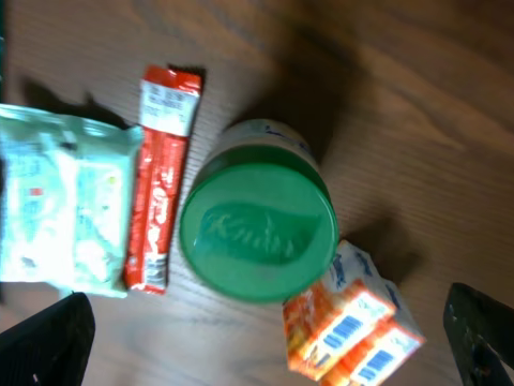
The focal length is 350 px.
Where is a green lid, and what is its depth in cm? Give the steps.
Position in the image: (258, 234)
Endpoints: (191, 191), (331, 258)
Apparent span = √((331 − 191)² + (258 − 191)²) = 155 px
Physical span ≈ 6.4 cm
Depth = focal length × physical span ÷ apparent span = 350 × 6.4 ÷ 155 = 14.5 cm
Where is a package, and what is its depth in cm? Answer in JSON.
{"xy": [170, 87], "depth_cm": 19.3}
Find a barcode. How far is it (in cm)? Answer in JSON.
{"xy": [348, 326], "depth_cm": 19.8}
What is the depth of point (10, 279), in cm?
23.2
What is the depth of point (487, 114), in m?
0.203
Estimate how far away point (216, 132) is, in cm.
21.1
